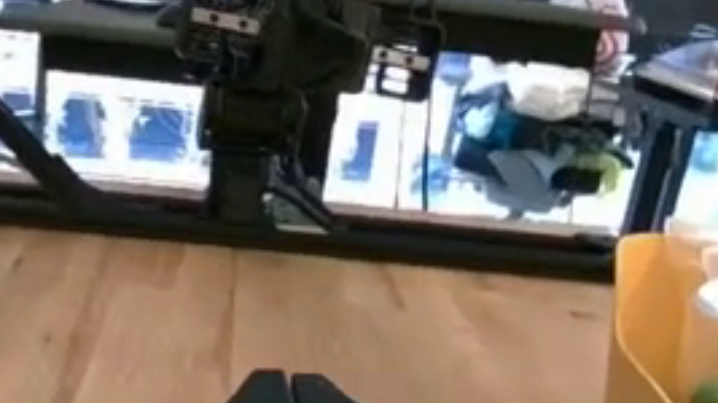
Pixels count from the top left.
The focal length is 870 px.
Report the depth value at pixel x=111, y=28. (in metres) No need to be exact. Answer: 1.12 metres, roughly.
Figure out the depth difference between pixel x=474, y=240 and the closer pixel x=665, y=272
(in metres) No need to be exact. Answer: Pixel x=474, y=240 is farther by 0.30 metres.
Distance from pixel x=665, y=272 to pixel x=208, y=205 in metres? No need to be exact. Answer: Estimated: 0.39 metres.
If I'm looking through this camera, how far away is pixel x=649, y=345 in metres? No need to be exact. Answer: 0.50 metres or so.
